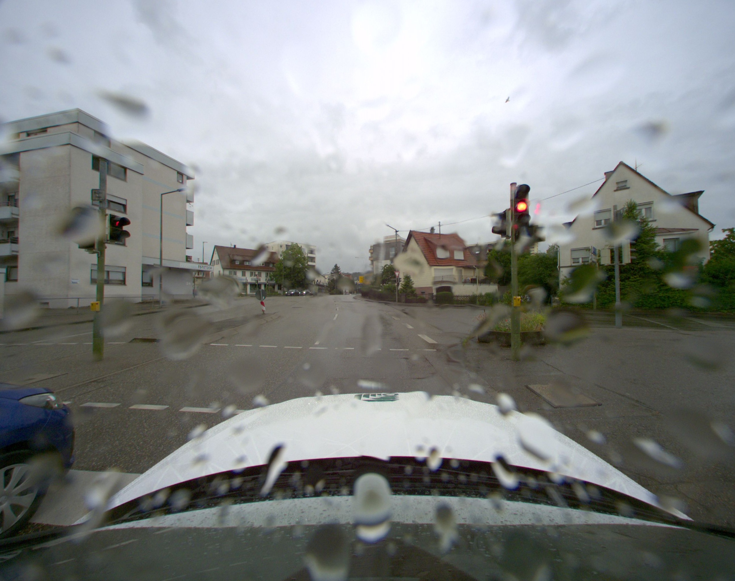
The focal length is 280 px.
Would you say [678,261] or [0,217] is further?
[0,217]

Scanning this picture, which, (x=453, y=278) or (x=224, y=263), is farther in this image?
(x=224, y=263)

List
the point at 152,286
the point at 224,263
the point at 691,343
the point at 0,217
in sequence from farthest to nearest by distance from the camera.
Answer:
the point at 224,263 > the point at 152,286 > the point at 0,217 > the point at 691,343

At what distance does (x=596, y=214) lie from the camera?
22091 mm

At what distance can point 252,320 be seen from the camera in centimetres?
1177

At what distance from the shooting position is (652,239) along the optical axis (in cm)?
1813

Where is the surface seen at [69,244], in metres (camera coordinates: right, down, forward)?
(-22.06, -3.20, 19.99)

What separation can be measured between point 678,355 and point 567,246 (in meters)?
21.5

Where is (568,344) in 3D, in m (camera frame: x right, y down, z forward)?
(4.68, 1.32, 6.58)

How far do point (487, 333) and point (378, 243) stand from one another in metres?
58.8

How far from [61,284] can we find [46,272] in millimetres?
1808

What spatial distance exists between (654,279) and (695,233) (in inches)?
189

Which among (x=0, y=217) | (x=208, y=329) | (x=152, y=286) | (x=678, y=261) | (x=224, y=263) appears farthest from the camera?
(x=224, y=263)

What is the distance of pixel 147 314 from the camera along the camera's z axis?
16.4 meters

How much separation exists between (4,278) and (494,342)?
20679 mm

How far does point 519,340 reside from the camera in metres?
6.61

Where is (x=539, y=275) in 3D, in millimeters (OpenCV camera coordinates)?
(16838, -1286, 27784)

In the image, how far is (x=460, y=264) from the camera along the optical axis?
114ft

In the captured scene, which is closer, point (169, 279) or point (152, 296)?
point (152, 296)

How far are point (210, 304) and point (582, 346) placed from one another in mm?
26922

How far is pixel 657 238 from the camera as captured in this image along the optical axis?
1918 cm

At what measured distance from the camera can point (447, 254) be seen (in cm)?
3443

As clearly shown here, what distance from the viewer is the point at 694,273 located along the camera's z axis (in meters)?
16.7
